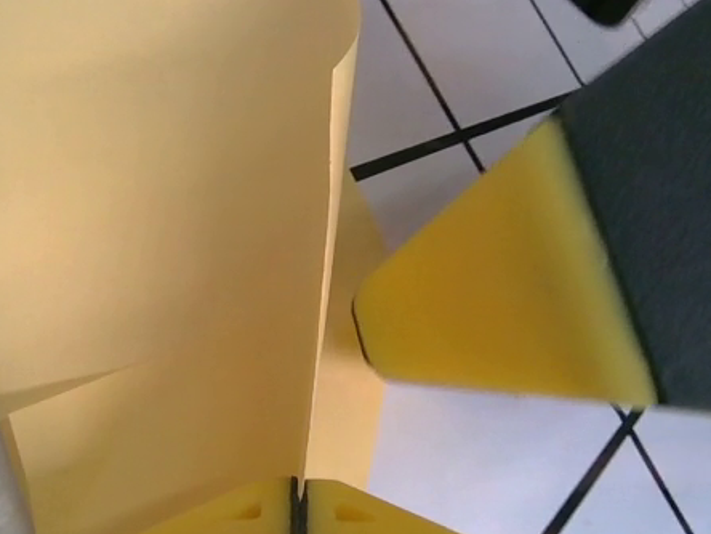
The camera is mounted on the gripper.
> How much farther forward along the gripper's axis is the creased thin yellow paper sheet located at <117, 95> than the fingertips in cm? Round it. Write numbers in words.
Six centimetres.
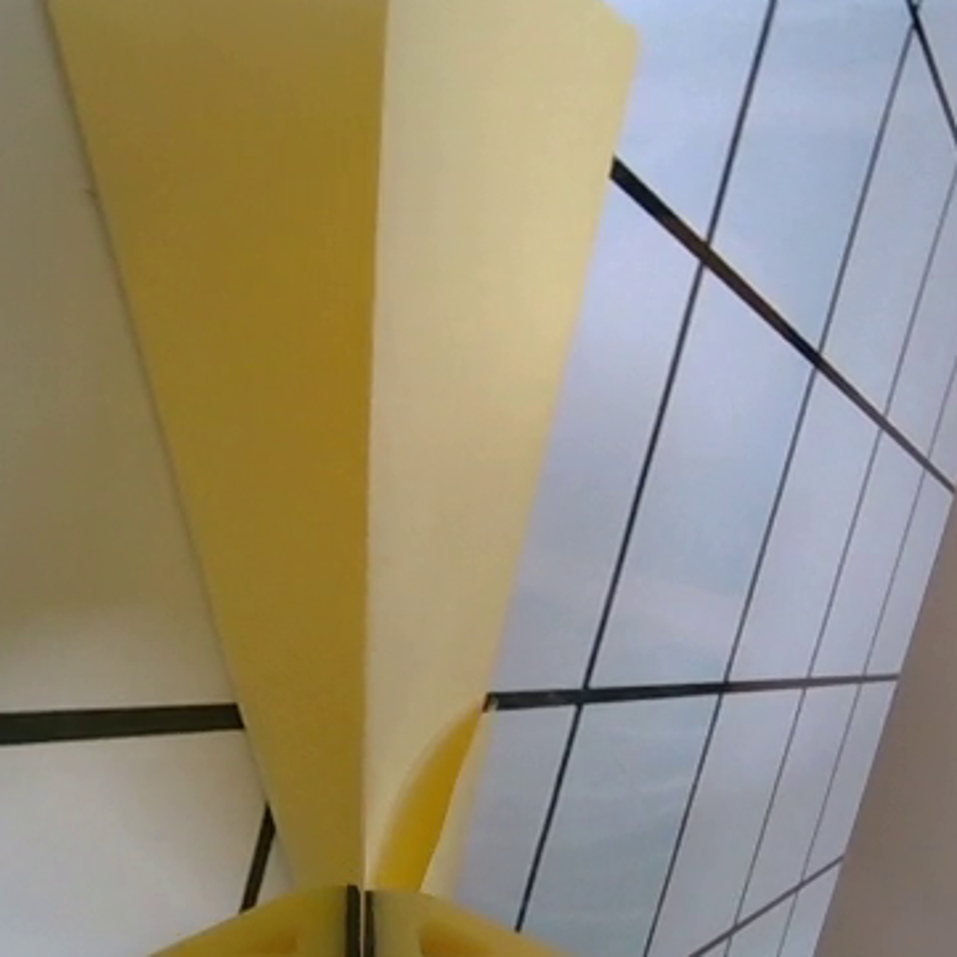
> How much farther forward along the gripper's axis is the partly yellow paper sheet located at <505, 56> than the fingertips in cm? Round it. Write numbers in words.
Ten centimetres.
